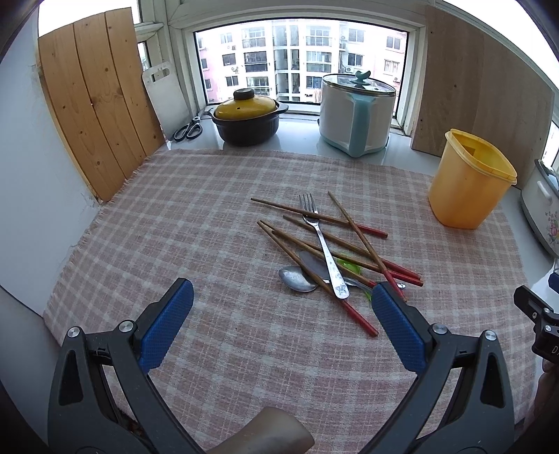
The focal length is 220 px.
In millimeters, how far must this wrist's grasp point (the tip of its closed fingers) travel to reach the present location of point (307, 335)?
129

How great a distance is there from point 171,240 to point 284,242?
0.18 meters

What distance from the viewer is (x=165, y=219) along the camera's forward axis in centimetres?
33.7

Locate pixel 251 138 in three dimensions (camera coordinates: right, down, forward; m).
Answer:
(-0.065, -0.185, 0.460)

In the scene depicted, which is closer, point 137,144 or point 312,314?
point 312,314

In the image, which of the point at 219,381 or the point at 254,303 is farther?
the point at 254,303

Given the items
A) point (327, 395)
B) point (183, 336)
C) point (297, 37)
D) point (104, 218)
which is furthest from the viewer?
point (297, 37)

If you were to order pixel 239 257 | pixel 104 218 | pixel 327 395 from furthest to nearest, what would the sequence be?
pixel 104 218 → pixel 239 257 → pixel 327 395

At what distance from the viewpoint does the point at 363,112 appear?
32.8 cm

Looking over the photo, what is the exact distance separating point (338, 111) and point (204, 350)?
45.9 centimetres

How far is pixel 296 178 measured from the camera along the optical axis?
1.272 feet

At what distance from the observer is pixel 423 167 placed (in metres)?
0.41

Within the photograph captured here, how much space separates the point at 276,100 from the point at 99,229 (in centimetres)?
50.9

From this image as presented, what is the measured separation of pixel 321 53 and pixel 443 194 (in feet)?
1.61

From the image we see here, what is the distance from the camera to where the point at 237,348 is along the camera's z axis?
0.677 ft

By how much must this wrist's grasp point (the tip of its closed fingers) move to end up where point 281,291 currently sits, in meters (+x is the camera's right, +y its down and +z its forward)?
(0.001, 0.051, 0.122)

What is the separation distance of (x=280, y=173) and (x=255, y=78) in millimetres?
400

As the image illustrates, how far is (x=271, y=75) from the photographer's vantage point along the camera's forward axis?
0.55 metres

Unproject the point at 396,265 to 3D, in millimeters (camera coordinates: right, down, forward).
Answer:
(157, 60, 255)

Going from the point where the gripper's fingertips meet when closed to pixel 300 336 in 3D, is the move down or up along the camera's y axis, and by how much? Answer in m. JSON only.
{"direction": "down", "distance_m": 0.094}

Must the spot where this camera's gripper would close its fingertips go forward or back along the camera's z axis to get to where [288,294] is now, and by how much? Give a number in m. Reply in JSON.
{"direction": "forward", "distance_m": 0.118}

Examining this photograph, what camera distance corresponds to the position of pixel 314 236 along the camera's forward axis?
304 mm

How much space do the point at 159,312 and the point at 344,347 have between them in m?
0.20

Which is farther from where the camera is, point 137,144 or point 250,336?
point 137,144

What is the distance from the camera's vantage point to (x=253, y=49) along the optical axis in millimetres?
489

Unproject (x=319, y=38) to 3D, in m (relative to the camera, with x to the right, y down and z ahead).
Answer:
(0.108, -0.505, 0.429)

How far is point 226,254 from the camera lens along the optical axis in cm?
29.0
